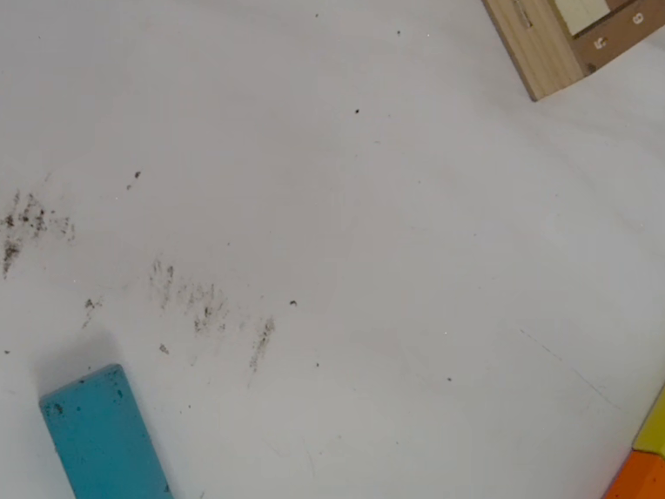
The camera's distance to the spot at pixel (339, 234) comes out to 24.6 cm.
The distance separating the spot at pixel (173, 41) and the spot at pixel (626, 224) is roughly 22.7 cm.
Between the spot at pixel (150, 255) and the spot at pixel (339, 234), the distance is 7.9 cm.
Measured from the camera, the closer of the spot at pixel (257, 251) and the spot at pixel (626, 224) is the spot at pixel (257, 251).
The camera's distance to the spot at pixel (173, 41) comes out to 22.5 cm.
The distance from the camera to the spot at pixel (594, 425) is 29.3 cm.
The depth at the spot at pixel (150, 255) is 20.8 cm.
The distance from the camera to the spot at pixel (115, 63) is 21.3 cm.
